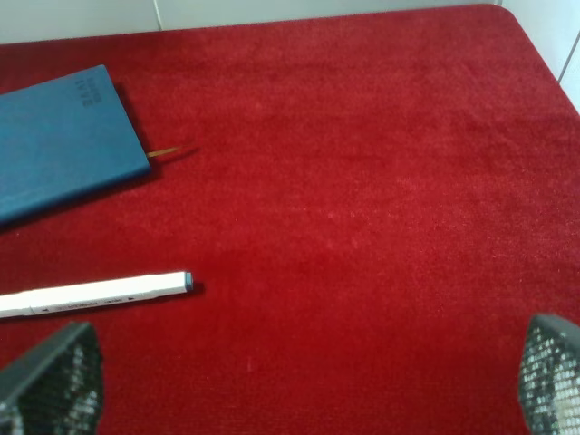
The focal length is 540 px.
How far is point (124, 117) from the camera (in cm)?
52.6
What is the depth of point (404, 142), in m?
0.523
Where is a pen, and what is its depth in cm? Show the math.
Location: (55, 299)
Opposite edges: (94, 282), (97, 305)
Apparent span = √((97 - 94)² + (305 - 282)²) = 23 px
True span ≈ 1.8 cm
Distance from the camera = focal length × true span / apparent span = 540 × 1.8 / 23 = 42.3 cm
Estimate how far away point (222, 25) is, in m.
0.663
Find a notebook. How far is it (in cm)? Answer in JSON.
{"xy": [69, 142], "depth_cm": 50.5}
